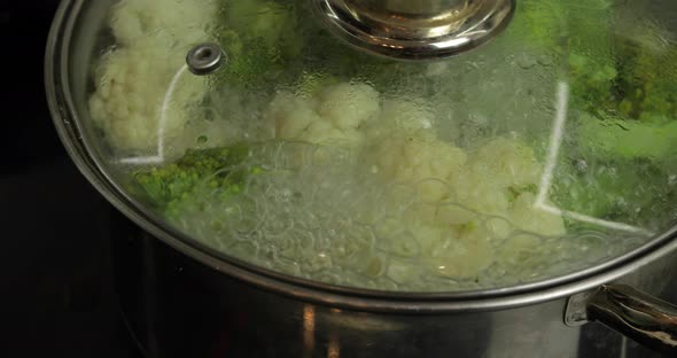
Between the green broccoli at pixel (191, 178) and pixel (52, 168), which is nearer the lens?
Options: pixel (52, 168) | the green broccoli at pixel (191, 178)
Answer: the green broccoli at pixel (191, 178)
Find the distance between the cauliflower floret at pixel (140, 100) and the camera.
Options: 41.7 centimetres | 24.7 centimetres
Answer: 41.7 centimetres
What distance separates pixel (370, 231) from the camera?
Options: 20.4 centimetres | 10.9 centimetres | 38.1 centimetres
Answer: 38.1 centimetres
